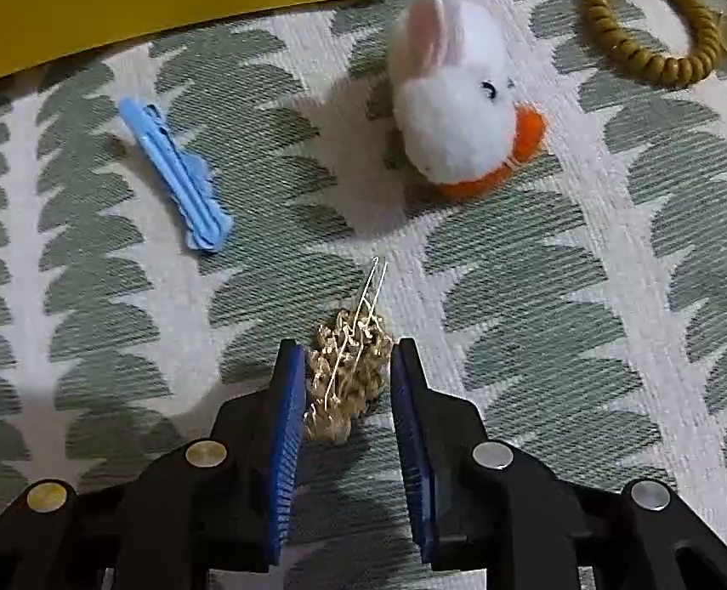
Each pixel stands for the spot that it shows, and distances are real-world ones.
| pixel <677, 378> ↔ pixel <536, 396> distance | 0.042m. |
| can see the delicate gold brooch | Yes. |
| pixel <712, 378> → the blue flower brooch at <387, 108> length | Not in view. |
